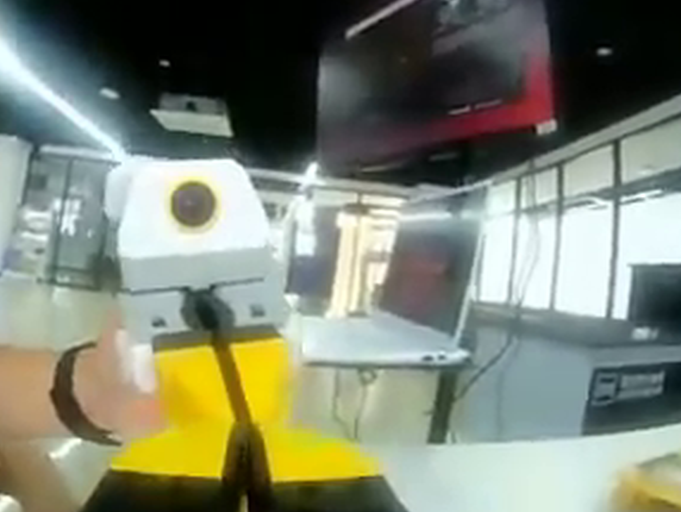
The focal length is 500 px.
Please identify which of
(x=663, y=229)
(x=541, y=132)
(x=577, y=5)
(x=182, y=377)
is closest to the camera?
(x=182, y=377)

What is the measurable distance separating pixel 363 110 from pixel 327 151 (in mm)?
150

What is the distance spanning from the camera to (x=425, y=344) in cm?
75.5

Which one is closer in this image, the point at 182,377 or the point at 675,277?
the point at 182,377

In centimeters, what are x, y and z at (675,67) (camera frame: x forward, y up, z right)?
(302.0, 125.3, 260.8)

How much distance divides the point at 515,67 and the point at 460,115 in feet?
0.411

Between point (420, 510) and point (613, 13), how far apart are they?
316.6 centimetres

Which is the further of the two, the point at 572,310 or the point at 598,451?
the point at 572,310

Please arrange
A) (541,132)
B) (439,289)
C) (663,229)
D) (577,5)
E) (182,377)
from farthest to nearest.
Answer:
(663,229) > (577,5) > (439,289) > (541,132) > (182,377)

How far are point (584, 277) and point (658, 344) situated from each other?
251.9cm

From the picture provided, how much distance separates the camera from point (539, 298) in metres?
5.023

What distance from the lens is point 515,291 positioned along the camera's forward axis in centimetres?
524.2

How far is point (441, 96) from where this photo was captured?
30.61 inches

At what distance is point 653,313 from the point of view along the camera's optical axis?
325.6 centimetres

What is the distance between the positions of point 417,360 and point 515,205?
16.860ft

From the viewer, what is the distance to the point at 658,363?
81.50 inches

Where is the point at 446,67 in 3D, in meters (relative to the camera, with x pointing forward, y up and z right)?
(0.767, 0.296, 0.180)

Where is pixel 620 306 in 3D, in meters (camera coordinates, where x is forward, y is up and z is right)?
(3.956, -0.513, 2.470)

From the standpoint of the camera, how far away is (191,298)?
242mm

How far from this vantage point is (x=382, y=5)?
913 mm

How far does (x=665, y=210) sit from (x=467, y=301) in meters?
3.783

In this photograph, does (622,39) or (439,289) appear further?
(622,39)

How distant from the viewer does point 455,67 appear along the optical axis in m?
0.746
